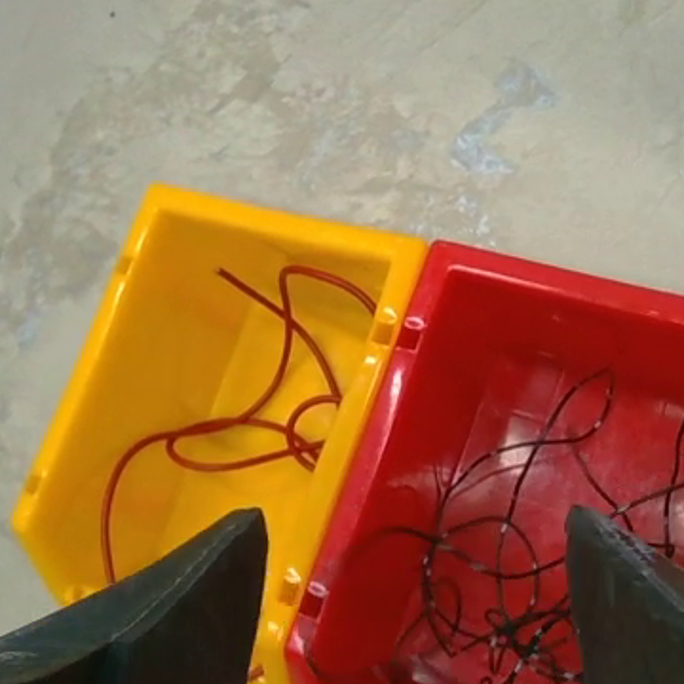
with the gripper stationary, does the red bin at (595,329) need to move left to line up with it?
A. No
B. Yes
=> B
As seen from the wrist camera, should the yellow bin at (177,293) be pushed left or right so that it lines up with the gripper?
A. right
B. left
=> A
